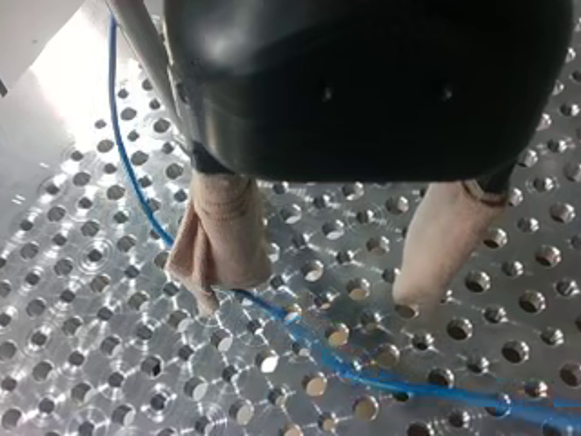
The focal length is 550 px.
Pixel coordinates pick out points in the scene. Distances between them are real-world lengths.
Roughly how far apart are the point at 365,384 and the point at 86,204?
5.88 inches

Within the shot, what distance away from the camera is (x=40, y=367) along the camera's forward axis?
22.1 cm

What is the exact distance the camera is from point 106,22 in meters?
0.313

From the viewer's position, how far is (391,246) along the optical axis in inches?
8.67

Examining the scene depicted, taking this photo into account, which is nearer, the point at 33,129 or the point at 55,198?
the point at 55,198

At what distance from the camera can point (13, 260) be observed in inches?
9.71

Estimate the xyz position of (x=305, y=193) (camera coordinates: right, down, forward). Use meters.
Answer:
(0.007, -0.011, 0.239)

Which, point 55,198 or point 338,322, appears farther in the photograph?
point 55,198

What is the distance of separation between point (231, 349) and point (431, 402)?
7.6 cm

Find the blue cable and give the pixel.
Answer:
[387,382]

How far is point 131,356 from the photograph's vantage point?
0.709ft

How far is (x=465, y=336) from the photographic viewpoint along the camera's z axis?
7.91 inches

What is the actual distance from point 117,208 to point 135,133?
41mm

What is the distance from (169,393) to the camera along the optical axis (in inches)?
8.14

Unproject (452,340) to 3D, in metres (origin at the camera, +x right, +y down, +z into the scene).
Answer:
(0.059, 0.045, 0.198)

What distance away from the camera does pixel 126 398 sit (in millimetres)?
209

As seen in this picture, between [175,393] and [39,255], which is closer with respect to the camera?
[175,393]
